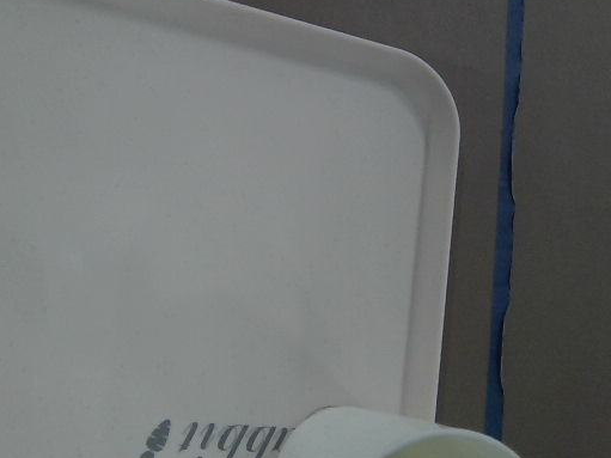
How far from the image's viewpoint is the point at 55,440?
0.20 m

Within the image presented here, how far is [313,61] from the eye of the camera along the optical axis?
0.25m

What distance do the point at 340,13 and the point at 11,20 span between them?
5.40 inches

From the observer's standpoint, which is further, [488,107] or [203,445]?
[488,107]

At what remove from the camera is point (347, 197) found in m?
0.25

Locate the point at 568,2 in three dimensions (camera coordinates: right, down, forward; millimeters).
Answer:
(141, -121, 299)

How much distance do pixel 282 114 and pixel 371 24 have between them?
0.06 m

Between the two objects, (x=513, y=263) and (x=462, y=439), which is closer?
(x=462, y=439)

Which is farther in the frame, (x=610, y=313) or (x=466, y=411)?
(x=610, y=313)

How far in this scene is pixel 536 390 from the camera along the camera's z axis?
10.53 inches

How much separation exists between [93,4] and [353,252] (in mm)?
147

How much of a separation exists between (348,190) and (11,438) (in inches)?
6.40

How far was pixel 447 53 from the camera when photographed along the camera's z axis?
0.894 ft

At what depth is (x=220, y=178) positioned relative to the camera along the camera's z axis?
23.1cm

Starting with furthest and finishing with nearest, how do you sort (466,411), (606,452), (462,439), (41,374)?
(606,452)
(466,411)
(41,374)
(462,439)

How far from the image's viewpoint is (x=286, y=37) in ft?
0.79

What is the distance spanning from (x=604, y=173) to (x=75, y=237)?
26.1 cm

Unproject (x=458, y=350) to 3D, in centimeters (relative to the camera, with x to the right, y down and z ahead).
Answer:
(7.1, 5.7, 25.7)

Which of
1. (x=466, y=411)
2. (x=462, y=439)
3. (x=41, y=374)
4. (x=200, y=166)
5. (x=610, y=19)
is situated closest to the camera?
(x=462, y=439)

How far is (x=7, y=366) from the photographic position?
20.0 centimetres

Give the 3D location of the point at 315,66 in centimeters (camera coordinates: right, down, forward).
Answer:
(0.4, -7.2, 24.8)

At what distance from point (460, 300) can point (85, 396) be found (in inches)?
6.55

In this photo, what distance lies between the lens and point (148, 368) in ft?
0.70
